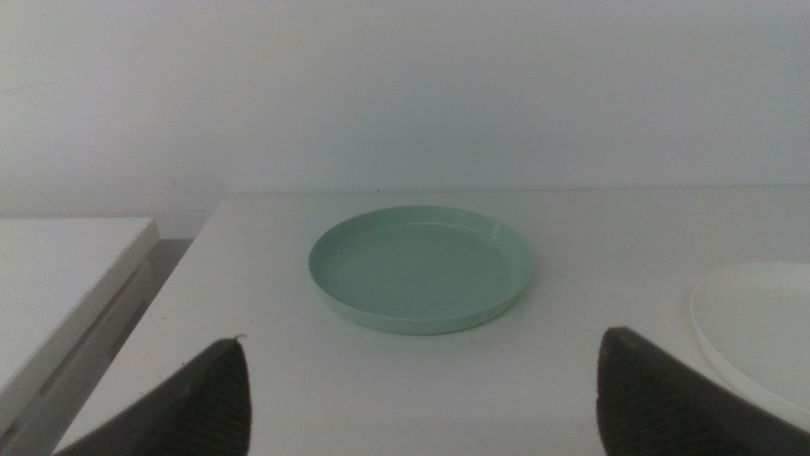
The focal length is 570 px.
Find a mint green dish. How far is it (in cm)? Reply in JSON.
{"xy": [420, 267], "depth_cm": 48.2}
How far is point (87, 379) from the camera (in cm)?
44.0
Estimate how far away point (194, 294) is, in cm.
45.9
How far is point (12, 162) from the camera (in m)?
0.620
